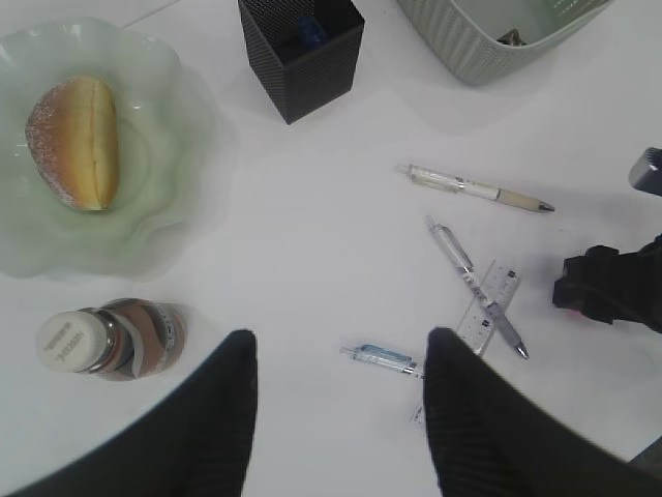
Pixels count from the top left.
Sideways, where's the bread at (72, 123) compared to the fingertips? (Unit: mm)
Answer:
206 mm left, approximately.
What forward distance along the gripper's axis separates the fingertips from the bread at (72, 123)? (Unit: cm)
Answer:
30.1 cm.
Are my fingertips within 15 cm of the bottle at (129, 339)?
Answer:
no
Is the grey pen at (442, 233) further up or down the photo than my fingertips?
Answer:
The grey pen at (442, 233) is further up in the photo.
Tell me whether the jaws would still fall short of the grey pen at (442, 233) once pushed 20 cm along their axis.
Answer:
yes
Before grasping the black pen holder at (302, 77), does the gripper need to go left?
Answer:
yes
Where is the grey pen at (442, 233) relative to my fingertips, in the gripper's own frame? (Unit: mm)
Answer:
The gripper should go 93 mm right, 91 mm down and 321 mm forward.
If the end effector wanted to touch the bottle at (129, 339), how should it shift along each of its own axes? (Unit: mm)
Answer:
The fingertips will meet the bottle at (129, 339) after a gripper-frame move of 128 mm left, 103 mm down and 169 mm forward.
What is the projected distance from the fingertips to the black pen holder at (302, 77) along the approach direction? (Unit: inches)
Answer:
12.2 in or so.
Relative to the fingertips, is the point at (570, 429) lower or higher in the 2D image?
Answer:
The point at (570, 429) is lower in the 2D image.
